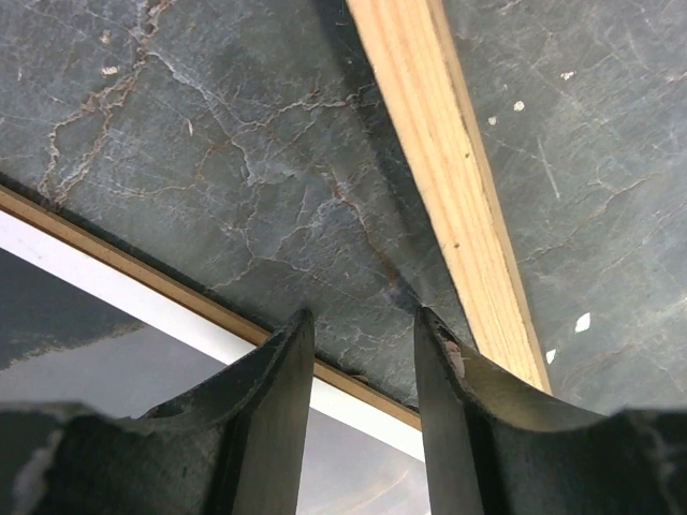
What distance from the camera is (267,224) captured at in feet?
0.442

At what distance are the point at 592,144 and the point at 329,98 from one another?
0.238ft

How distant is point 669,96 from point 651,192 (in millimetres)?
27

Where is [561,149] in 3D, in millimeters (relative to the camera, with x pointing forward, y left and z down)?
(124, -60, -30)

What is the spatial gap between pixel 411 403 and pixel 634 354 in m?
0.083

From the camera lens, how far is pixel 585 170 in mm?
127

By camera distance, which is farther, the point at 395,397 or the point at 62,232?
the point at 395,397

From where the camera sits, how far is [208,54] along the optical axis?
0.113 metres

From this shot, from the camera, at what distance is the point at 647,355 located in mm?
161

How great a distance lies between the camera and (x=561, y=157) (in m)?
0.125

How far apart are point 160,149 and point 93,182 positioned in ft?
0.071

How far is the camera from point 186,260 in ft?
0.460

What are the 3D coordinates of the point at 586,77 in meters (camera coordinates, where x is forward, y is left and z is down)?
(0.115, -0.062, -0.046)

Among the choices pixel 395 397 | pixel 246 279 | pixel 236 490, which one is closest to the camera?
pixel 236 490

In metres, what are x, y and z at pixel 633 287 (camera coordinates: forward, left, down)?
(0.146, -0.095, 0.010)

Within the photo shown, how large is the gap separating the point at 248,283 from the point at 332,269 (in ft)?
0.086

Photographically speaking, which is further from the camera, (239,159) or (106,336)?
(106,336)

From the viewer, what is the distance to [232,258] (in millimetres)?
140

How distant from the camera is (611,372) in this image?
0.165 meters

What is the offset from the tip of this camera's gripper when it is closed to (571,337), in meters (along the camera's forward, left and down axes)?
(0.007, -0.073, 0.009)

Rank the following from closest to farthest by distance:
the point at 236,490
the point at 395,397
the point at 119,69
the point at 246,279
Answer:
the point at 236,490 < the point at 119,69 < the point at 246,279 < the point at 395,397

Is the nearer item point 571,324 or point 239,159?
point 239,159

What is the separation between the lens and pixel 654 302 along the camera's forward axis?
0.149 metres

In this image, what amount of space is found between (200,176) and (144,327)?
0.177ft

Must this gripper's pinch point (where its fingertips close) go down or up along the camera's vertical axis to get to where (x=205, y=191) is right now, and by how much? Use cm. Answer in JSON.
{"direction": "up", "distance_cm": 3.7}

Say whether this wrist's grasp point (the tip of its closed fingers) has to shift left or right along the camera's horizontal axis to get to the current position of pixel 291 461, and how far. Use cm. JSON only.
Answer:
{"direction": "left", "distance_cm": 1.7}

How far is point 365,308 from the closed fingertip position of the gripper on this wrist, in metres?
0.003
